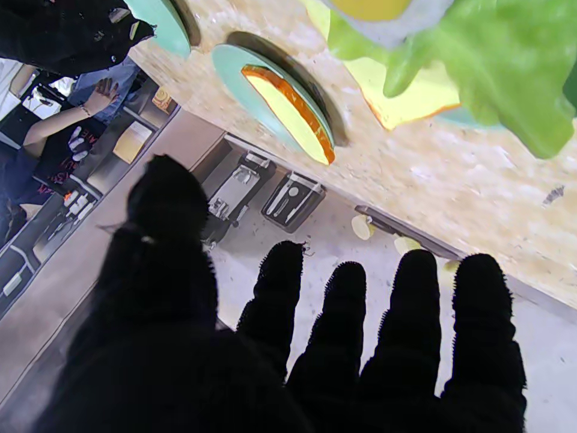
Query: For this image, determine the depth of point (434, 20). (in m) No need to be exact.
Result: 0.13 m.
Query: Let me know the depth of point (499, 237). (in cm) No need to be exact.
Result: 34 cm.
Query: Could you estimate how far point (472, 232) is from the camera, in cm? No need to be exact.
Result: 38 cm.
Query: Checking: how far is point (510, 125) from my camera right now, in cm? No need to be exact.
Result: 15 cm.
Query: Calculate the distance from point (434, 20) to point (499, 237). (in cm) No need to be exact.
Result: 29 cm.
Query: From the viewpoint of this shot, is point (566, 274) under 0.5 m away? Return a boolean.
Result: True
